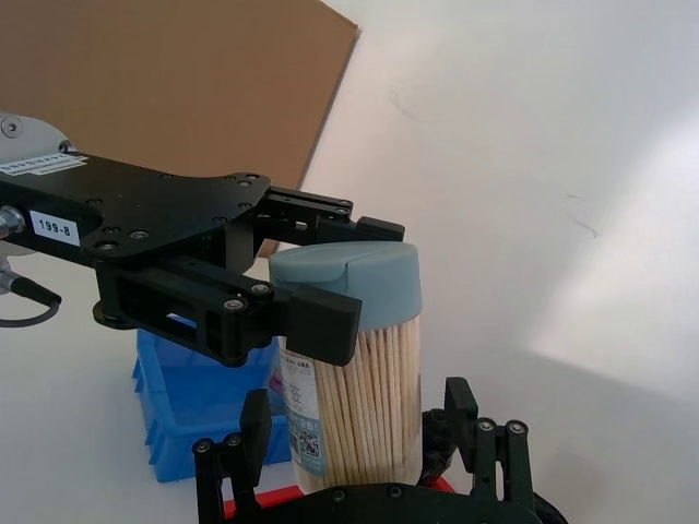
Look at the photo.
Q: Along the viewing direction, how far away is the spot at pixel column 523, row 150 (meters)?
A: It's roughly 0.53 meters from the lens.
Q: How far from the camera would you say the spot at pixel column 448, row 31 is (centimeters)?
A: Maybe 66 centimeters.
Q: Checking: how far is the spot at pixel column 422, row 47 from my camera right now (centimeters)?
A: I'd estimate 71 centimeters.
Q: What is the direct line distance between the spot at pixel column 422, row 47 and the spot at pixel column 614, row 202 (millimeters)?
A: Around 429 millimeters, point to point.
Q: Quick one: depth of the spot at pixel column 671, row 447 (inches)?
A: 14 inches, roughly.
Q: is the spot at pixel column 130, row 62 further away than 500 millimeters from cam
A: Yes.
